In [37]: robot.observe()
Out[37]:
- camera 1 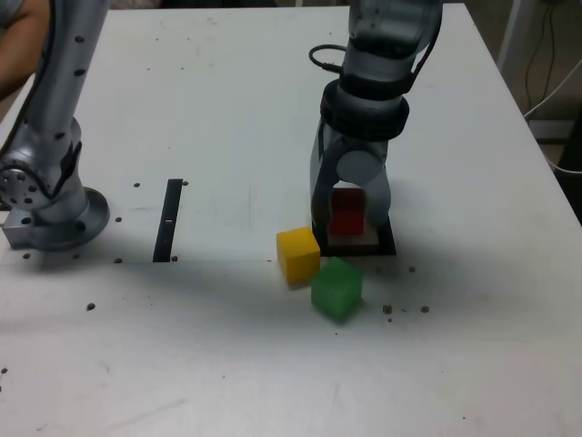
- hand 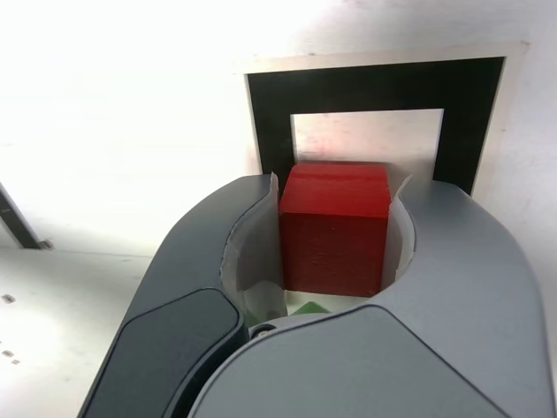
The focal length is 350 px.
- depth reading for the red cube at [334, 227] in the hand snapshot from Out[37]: 4.8 inches
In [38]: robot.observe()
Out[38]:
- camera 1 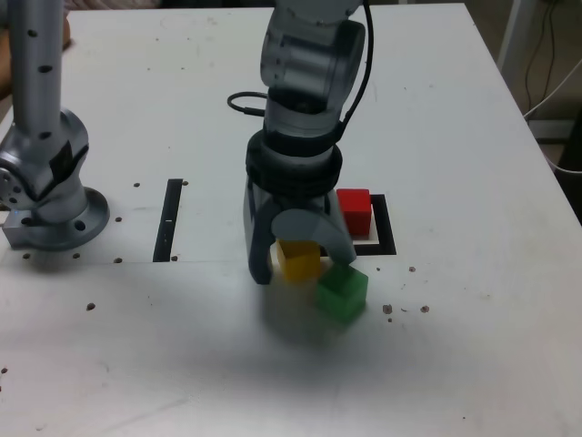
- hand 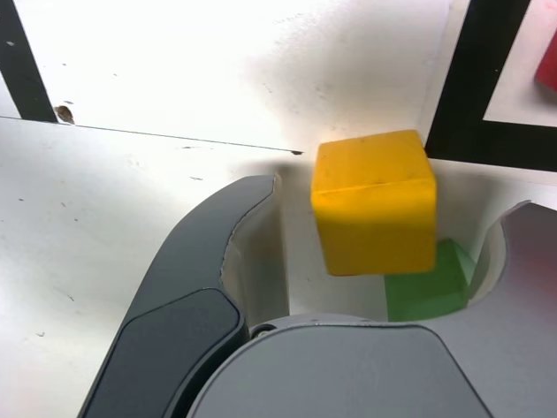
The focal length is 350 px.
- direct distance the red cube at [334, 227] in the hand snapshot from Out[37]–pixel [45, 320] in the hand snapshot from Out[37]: 12.1 inches
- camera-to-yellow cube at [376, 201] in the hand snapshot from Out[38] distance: 4.3 inches
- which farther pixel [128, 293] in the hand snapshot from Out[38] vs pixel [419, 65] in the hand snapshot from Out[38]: pixel [128, 293] in the hand snapshot from Out[38]
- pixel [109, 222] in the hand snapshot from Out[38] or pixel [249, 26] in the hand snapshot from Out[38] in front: pixel [249, 26] in the hand snapshot from Out[38]
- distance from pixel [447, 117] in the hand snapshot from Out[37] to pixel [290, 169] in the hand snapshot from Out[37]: 2.8 inches
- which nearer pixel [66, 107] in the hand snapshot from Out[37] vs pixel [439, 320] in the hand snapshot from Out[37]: pixel [439, 320] in the hand snapshot from Out[37]
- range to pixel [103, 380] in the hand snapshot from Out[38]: 2.4 inches
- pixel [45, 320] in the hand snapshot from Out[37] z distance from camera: 11.9 inches
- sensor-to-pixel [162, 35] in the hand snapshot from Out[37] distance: 5.6 inches
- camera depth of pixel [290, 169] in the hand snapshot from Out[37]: 6.6 inches
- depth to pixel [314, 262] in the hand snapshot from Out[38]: 7.1 inches
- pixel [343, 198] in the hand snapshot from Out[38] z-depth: 4.4 inches
